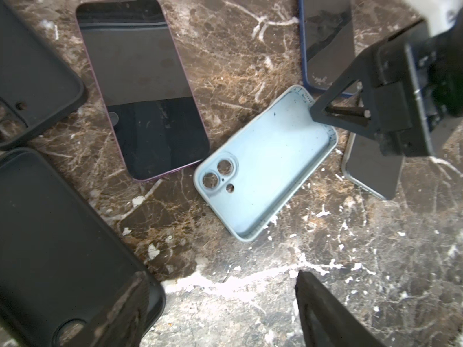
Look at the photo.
(1) If the camera had to face the purple-edged phone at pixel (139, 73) squarely, which way would it rotate, left or right? Format: JSON
Solution: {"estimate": "left"}
(2) If x were measured rightward from the left edge, which of the purple-edged phone and the image centre would have the higher x, the centre or the object? Format: JSON
Solution: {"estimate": "the centre"}
